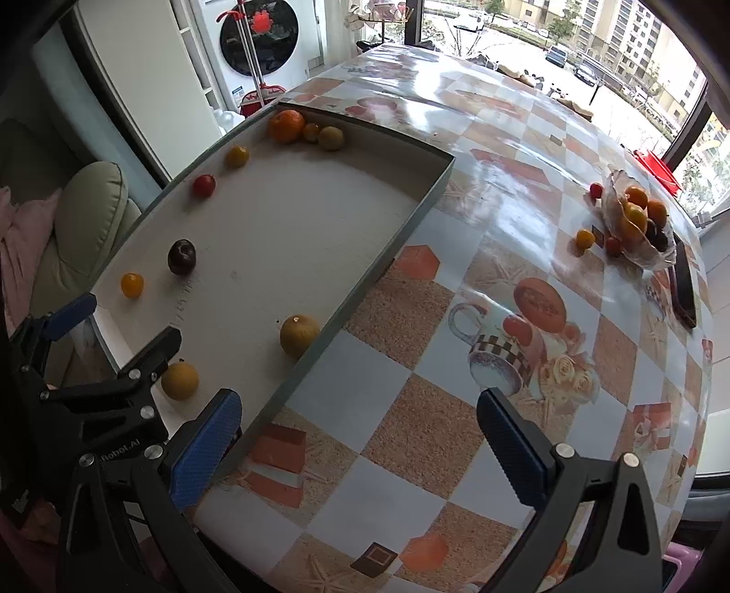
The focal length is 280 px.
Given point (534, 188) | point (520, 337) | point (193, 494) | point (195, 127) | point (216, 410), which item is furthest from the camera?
point (195, 127)

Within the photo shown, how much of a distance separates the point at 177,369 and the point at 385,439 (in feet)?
0.453

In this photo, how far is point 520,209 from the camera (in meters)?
0.218

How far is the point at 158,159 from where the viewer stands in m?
0.641

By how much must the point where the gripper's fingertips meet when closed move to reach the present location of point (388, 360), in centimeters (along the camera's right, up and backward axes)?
(1.8, 0.6, -4.7)

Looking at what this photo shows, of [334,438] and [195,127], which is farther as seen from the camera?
[195,127]

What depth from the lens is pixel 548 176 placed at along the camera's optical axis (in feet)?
0.773

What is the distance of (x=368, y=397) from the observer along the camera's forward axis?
16.8 cm

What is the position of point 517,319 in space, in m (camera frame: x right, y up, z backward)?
(0.117, -0.005, -0.182)

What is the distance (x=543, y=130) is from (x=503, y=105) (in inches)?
2.81

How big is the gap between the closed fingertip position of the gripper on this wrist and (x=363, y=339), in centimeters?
5.5

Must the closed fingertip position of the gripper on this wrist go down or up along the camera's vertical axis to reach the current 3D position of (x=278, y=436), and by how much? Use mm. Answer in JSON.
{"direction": "down", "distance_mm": 42}

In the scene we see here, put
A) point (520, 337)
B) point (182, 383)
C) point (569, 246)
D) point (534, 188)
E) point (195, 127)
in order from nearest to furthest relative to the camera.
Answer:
point (182, 383) → point (520, 337) → point (569, 246) → point (534, 188) → point (195, 127)

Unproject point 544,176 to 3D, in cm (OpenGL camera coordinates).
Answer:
(20.8, 15.1, -23.6)

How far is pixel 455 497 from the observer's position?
0.142 m

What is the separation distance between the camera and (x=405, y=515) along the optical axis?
0.457 feet

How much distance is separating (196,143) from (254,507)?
1.059 m

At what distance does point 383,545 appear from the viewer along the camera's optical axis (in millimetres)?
131

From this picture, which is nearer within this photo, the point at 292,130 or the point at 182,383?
the point at 182,383

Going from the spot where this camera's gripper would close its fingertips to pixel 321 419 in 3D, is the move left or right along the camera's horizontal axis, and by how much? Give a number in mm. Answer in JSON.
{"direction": "left", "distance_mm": 24}

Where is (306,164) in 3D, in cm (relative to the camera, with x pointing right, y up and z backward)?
(-4.9, 14.0, -23.8)

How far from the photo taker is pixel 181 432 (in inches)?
2.83

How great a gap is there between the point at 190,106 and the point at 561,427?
3.694 feet

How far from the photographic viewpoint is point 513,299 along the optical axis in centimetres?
18.7

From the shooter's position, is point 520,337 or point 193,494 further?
point 520,337

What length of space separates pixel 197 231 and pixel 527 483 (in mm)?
278

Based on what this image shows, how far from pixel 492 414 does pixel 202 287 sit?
0.207 m
